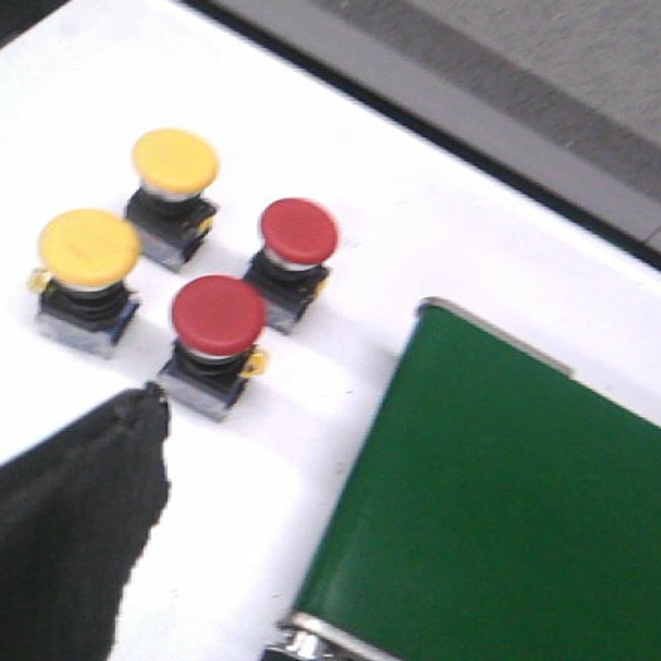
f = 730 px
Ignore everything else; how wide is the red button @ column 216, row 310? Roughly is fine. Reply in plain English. The true width of the red button @ column 216, row 310 is 4 centimetres.
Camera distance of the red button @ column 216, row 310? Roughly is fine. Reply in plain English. Measured from the camera, the red button @ column 216, row 310 is 30 centimetres away.
